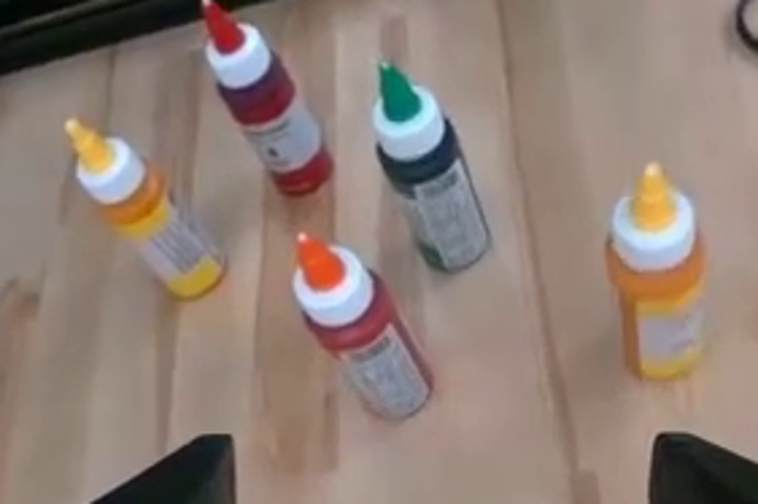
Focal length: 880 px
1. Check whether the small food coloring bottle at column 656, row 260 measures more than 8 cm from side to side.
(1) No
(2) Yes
(1)
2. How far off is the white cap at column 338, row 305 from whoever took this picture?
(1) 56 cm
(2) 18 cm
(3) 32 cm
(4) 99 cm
(3)
